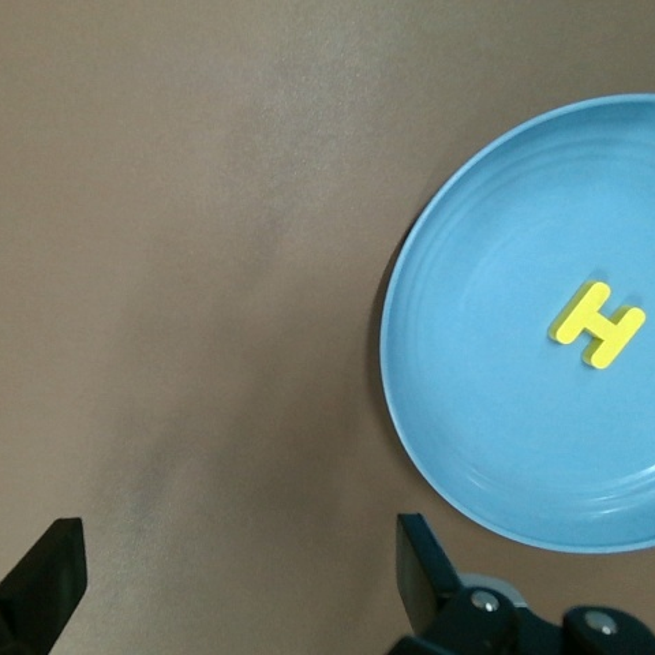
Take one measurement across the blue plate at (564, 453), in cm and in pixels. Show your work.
Physical span ≈ 18.8 cm
Edge pixels: (545, 115), (545, 546)
Apparent span = 546 − 115 = 431 px
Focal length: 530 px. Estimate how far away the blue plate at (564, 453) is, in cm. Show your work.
Depth = focal length × physical span ÷ apparent span = 530 × 18.8 ÷ 431 = 23.1 cm
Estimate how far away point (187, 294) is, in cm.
24.8
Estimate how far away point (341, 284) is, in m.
0.245
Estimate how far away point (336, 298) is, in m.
0.247
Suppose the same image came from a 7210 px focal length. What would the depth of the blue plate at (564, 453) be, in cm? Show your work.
Depth = focal length × physical span ÷ apparent span = 7210 × 18.8 ÷ 431 = 314.5 cm
